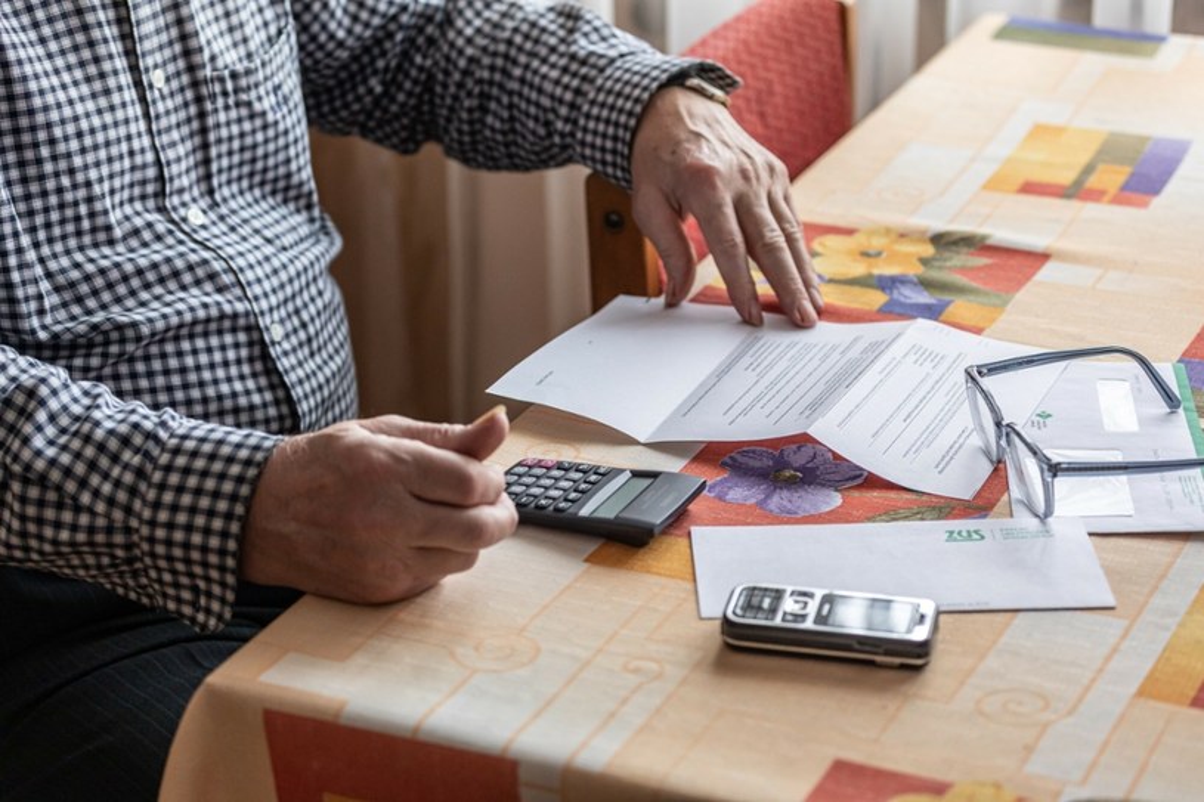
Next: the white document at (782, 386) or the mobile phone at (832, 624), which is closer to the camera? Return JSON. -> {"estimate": "mobile phone"}
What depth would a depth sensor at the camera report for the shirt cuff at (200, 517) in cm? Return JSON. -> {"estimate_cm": 117}
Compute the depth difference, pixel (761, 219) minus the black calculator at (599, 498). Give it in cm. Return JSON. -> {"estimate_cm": 25}
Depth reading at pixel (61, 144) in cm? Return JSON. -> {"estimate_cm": 140}
